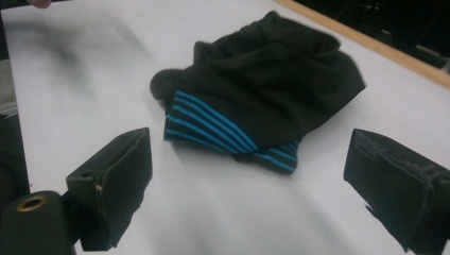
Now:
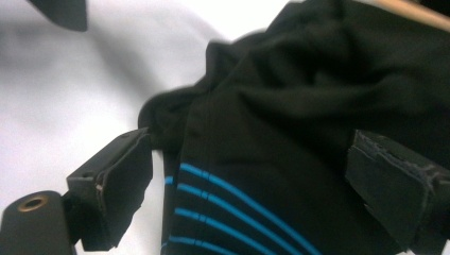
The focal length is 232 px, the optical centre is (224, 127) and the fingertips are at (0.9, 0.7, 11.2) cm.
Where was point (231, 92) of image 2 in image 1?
[207, 64]
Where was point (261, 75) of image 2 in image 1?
[223, 54]
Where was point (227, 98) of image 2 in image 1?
[204, 66]
